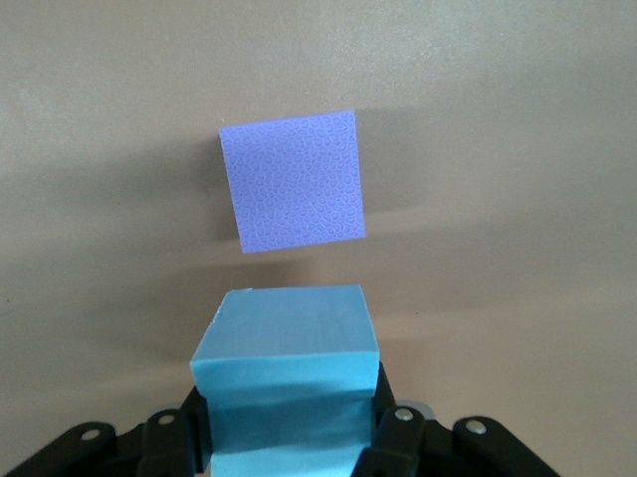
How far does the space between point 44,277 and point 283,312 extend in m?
0.190

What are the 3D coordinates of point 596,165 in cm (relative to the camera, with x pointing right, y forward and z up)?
(17.4, 24.1, 4.7)

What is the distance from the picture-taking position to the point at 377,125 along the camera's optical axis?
0.227 m

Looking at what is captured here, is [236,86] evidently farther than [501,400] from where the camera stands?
No

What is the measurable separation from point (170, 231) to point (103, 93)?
0.086 metres

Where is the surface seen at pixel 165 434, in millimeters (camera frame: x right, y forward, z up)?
(-43, 106, -54)

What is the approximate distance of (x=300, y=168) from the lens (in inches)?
6.86

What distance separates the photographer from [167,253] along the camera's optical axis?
24.7 cm

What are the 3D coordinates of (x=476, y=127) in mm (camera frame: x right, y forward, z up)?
(93, 230, 68)

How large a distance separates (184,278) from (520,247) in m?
0.224

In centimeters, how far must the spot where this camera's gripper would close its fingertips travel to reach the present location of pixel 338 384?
4.5

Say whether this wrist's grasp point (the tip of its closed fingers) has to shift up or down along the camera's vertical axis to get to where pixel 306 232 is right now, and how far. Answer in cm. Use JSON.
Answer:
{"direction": "up", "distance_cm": 6.4}

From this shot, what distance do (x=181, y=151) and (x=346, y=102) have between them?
101 millimetres

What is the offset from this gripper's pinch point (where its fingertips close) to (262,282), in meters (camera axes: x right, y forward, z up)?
(-0.028, 0.093, 0.031)

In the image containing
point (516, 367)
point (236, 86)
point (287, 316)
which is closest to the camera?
point (287, 316)

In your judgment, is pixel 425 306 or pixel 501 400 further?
pixel 501 400

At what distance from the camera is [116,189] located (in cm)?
23.2

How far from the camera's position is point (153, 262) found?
248 millimetres

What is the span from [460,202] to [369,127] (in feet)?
0.248

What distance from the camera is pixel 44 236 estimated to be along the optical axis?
0.784 feet

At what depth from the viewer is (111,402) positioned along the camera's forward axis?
0.283m

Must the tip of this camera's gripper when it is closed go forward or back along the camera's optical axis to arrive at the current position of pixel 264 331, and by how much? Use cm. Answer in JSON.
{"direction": "back", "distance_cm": 2.6}

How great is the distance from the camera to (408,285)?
0.863 feet

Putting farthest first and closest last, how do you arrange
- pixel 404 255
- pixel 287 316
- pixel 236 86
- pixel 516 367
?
pixel 516 367
pixel 404 255
pixel 236 86
pixel 287 316

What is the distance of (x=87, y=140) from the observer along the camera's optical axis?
0.727 feet

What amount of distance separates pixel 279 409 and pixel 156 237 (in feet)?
0.520
